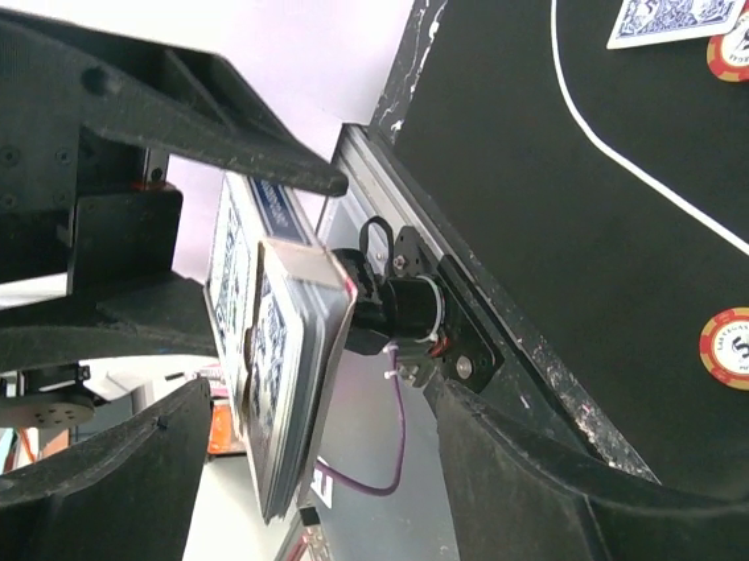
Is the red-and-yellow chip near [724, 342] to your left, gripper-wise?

Nope.

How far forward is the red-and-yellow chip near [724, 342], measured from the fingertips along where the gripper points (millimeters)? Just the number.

79

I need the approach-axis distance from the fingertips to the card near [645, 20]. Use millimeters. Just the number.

254

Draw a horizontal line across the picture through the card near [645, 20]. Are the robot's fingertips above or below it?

Below.

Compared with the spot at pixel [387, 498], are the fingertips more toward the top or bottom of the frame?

Top.

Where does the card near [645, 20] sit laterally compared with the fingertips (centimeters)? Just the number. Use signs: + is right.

19.1

